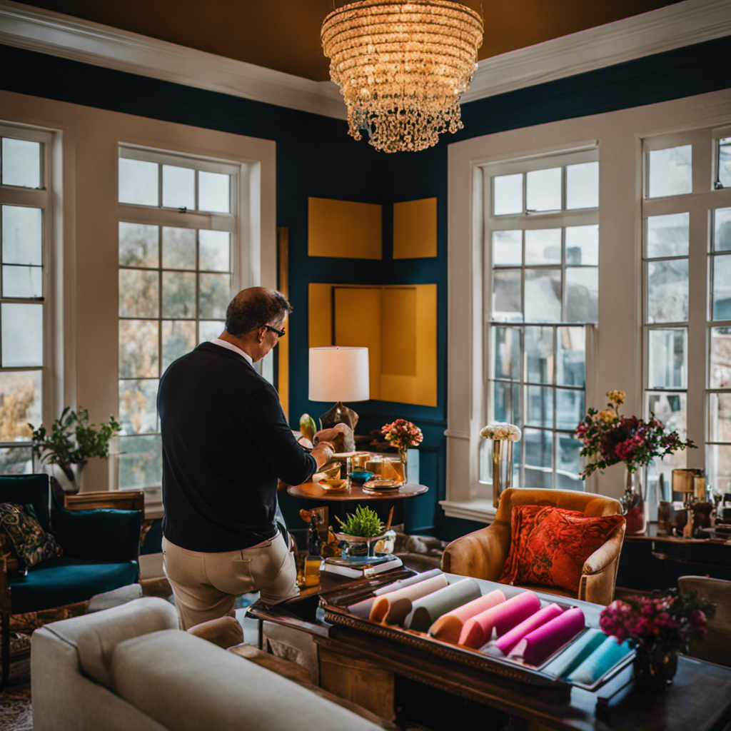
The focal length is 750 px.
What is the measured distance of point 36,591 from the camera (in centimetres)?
339

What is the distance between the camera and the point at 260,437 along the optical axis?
2346mm

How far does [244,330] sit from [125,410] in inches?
102

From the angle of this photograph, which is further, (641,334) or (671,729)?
(641,334)

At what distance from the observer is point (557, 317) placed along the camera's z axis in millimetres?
4898

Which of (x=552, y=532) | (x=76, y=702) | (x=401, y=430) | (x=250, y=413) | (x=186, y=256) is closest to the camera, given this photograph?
(x=76, y=702)

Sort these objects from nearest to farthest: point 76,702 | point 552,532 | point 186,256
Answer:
point 76,702 < point 552,532 < point 186,256

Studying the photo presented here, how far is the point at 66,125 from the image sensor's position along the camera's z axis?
4.37m

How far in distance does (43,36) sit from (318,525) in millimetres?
3119

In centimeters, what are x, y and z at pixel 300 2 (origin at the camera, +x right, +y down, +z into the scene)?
(-34, -192, 394)

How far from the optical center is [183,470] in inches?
94.3

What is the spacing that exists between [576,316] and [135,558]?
3.02m

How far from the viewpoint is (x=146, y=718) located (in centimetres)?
140

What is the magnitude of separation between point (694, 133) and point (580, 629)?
10.4ft

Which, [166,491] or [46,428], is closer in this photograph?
[166,491]

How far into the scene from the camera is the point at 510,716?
187 cm

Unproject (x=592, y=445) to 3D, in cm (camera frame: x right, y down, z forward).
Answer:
(121, 43, 397)

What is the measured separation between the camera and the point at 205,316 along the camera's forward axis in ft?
16.9

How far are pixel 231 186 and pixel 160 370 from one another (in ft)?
4.60

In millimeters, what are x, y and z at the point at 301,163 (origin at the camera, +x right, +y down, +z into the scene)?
(-469, -1486, 5484)

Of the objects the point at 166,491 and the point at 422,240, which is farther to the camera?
the point at 422,240

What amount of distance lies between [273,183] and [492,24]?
184 cm

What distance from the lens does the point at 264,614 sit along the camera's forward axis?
2.46 metres
